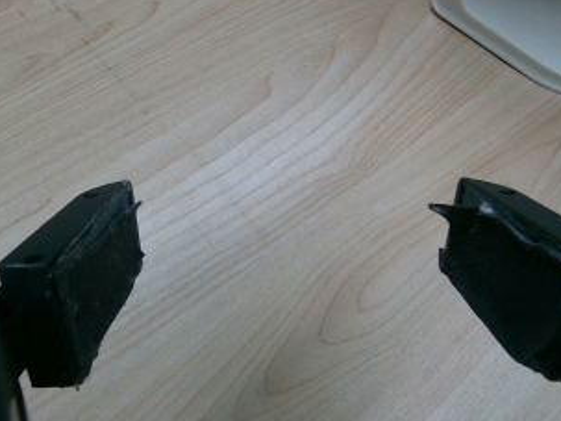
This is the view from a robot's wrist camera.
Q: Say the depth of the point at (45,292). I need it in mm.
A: 67 mm
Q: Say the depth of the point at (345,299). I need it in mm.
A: 175 mm
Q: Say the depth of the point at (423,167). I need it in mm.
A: 210 mm
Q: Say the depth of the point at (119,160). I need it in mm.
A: 201 mm
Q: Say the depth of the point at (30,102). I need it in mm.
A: 214 mm
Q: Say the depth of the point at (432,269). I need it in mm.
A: 184 mm
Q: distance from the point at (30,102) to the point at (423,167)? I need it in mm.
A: 213 mm
